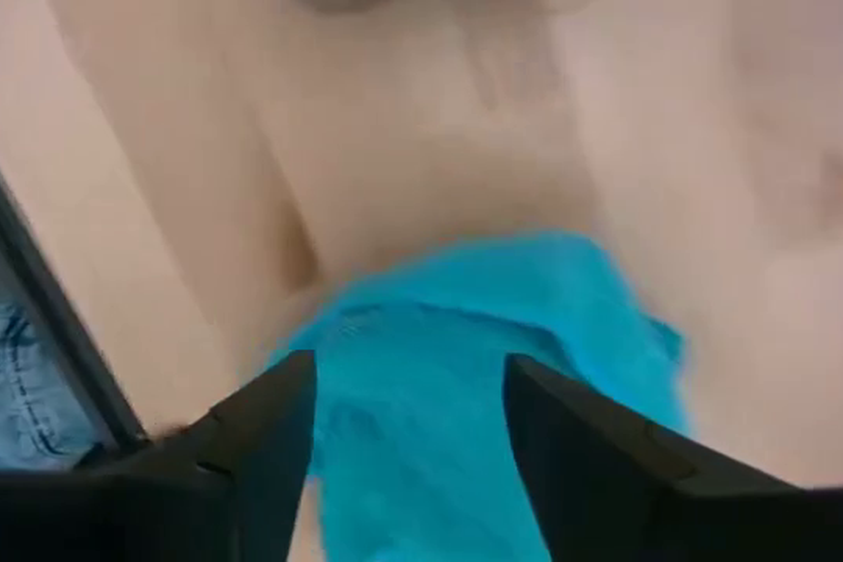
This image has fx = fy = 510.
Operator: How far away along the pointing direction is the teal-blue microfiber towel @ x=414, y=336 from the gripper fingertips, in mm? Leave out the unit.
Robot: 53
